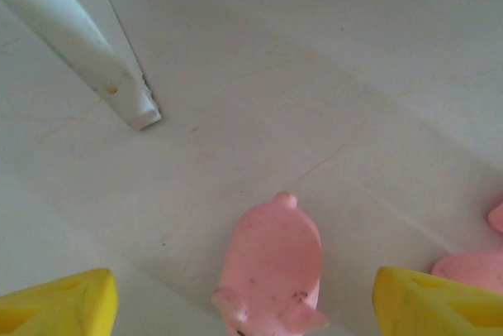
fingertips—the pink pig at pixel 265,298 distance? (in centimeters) Approximately 0.7 centimeters.
